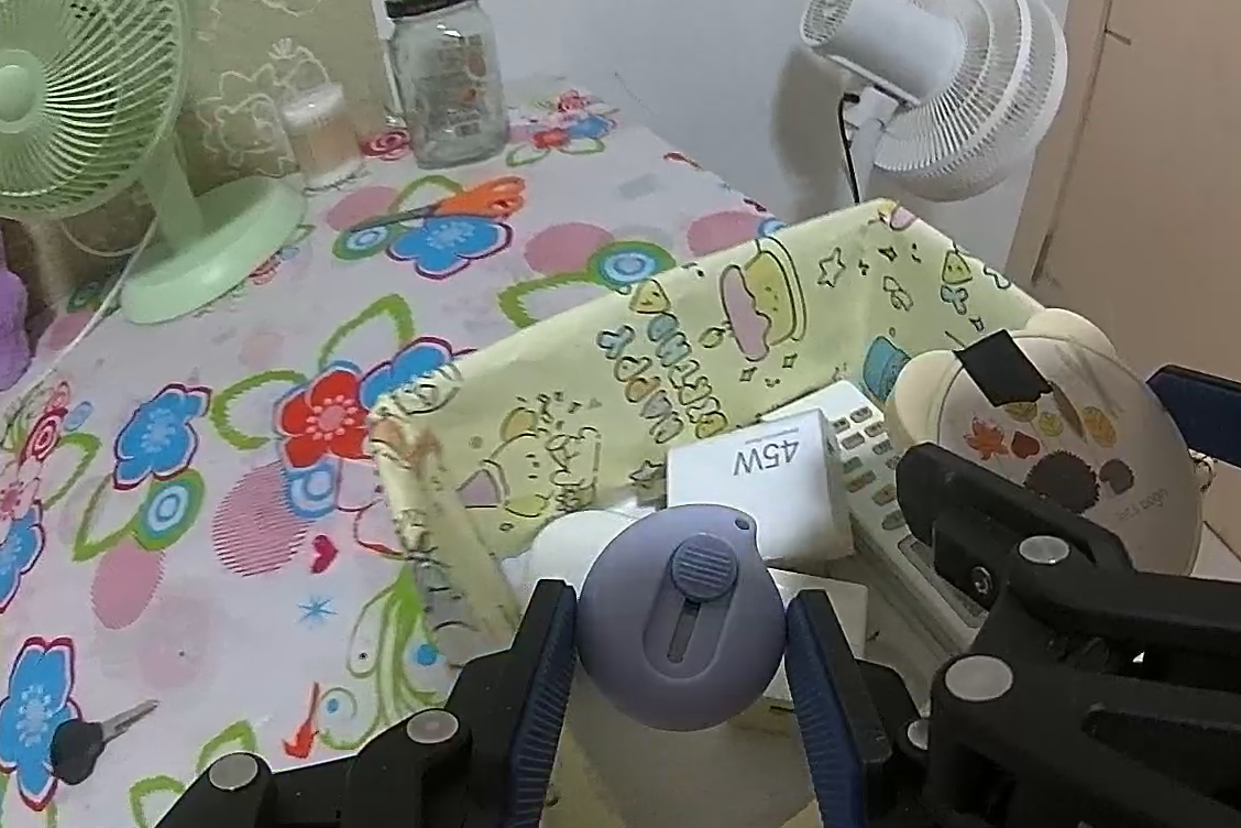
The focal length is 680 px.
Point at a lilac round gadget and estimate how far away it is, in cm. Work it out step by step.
Location: (677, 609)
Edges: (640, 520), (716, 723)
Apparent span = √((716 − 640)² + (723 − 520)²) = 217 px
True span ≈ 4.0 cm
Depth = focal length × true span ÷ apparent span = 680 × 4.0 ÷ 217 = 12.5 cm
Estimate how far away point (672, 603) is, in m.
0.119
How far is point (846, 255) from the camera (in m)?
0.234
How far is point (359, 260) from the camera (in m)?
0.399
